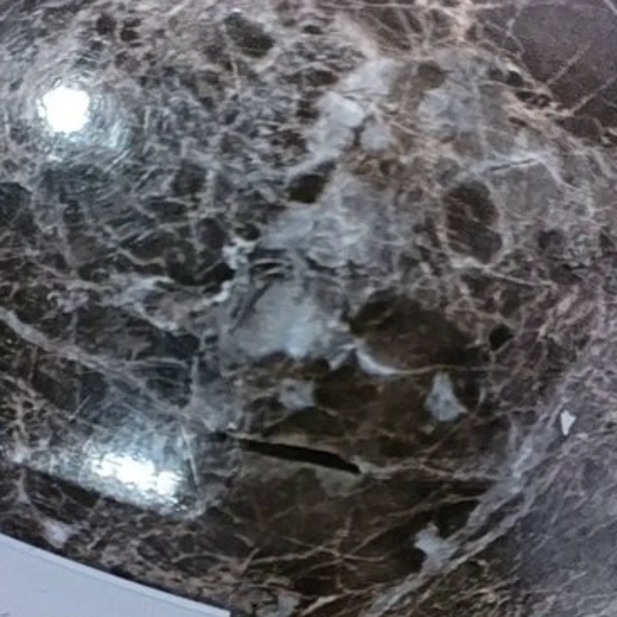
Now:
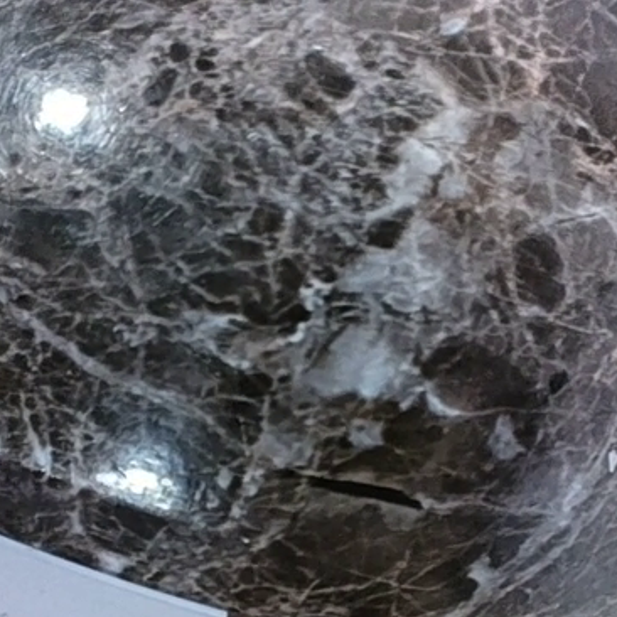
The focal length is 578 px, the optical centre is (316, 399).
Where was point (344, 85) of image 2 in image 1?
[263, 44]
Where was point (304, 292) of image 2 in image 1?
[227, 251]
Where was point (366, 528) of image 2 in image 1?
[303, 494]
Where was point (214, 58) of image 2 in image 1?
[138, 28]
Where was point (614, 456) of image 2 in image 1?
[567, 417]
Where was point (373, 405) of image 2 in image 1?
[302, 364]
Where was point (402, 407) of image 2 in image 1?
[332, 365]
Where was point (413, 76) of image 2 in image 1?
[332, 31]
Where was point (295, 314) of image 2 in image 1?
[220, 273]
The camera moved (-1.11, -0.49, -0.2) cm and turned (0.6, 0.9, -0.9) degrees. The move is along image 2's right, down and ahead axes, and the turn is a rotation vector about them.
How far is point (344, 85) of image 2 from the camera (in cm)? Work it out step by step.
Match in image 1: (263, 44)
Lens distortion: too large to triangulate
Estimated depth ≈ 6.9 cm
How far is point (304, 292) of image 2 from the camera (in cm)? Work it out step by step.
Match in image 1: (227, 251)
Lens distortion: small
Corrected for the turn = (227, 251) rotated by (-0.6, -0.9, 0.9) degrees = (220, 256)
Parallax in x = 220 - 304 = -84 px
Pixels from centre = 220 - 316 = -96 px
Depth = (focal length · move right - pixels from centre · move ahead) / parallax = (578 · (-1.11) - (-96) · (-0.2)) / (-84) = (-641.58 - 19.2) / (-84) = -660.78 / (-84) = 7.9 cm
